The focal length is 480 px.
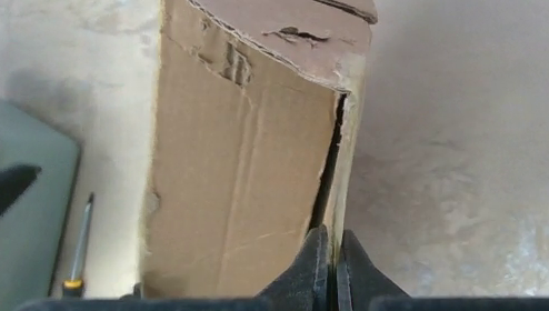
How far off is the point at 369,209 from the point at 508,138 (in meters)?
0.116

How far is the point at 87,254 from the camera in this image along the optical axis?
577 mm

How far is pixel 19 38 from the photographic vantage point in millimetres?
654

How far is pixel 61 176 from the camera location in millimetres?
564

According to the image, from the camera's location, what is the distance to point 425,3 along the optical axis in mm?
336

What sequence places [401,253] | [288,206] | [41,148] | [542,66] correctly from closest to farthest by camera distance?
[288,206] → [542,66] → [401,253] → [41,148]

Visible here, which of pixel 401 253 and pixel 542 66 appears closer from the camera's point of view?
pixel 542 66

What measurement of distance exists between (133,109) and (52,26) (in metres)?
0.181

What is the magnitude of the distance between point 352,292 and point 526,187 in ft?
0.856

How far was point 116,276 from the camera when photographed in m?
0.547

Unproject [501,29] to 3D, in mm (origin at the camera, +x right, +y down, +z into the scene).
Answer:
(153, -85, 304)

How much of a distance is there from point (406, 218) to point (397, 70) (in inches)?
4.33

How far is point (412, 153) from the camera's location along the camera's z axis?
0.345 meters

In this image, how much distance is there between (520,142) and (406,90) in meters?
0.089

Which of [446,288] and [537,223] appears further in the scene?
[446,288]

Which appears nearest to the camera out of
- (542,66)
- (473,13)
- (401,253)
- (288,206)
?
(288,206)

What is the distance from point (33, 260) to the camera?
57.1cm

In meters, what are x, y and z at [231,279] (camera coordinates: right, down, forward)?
(-0.016, 0.048, 0.194)

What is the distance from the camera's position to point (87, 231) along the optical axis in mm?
573

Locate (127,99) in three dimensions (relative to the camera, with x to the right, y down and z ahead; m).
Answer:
(-0.152, -0.060, 0.531)

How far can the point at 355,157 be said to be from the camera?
0.373 metres

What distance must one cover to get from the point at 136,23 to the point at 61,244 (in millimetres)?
273
